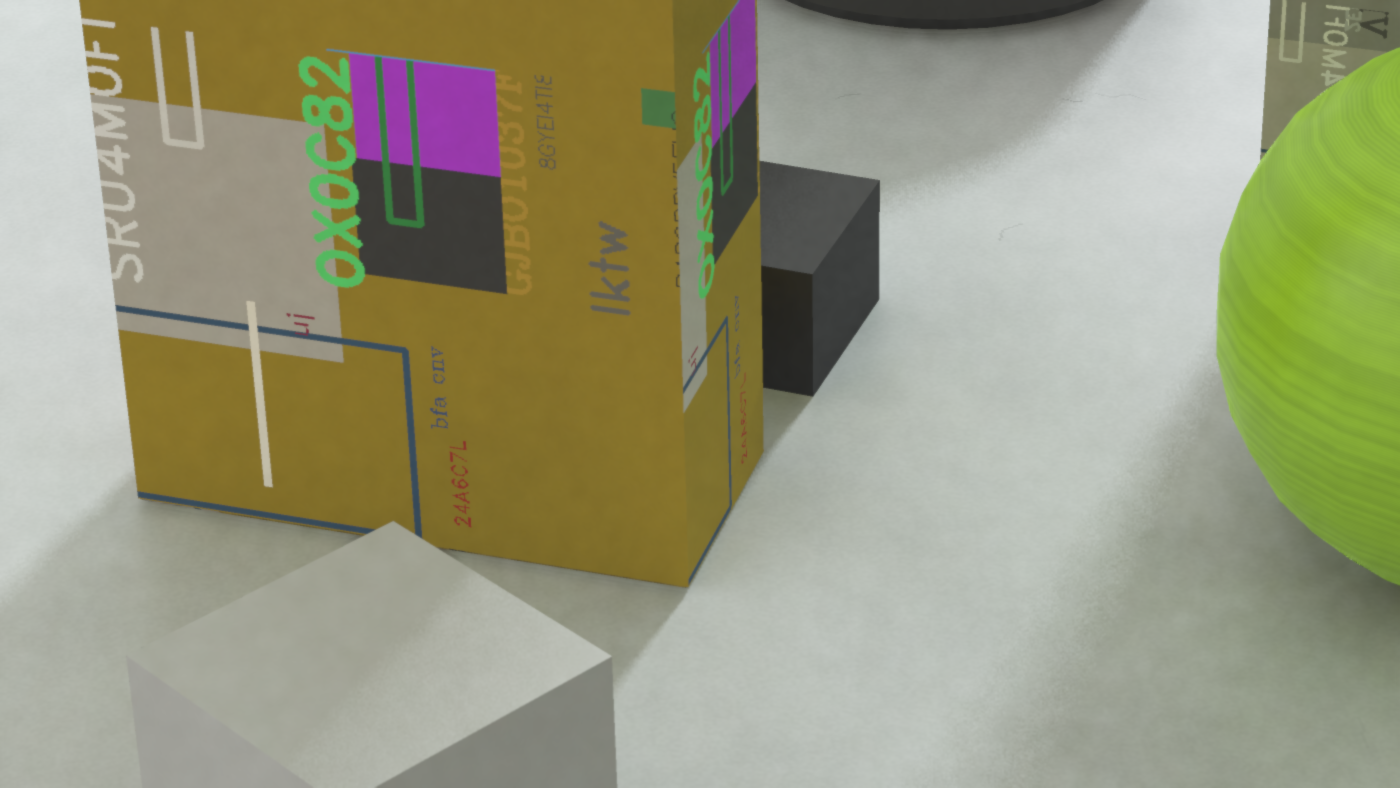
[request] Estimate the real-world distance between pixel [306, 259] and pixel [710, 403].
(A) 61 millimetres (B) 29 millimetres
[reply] (A) 61 millimetres
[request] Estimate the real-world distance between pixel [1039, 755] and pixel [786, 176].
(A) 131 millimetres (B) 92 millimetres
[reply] (A) 131 millimetres
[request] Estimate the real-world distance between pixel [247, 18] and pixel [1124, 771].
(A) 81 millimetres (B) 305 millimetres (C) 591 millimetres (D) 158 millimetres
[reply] (D) 158 millimetres
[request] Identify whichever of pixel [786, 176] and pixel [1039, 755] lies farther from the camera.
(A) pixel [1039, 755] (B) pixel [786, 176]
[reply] (B) pixel [786, 176]
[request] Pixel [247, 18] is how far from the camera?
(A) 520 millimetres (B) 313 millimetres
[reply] (A) 520 millimetres
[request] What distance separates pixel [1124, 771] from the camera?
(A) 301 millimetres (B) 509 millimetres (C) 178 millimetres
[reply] (B) 509 millimetres
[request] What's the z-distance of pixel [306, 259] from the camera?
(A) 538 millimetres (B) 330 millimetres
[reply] (A) 538 millimetres
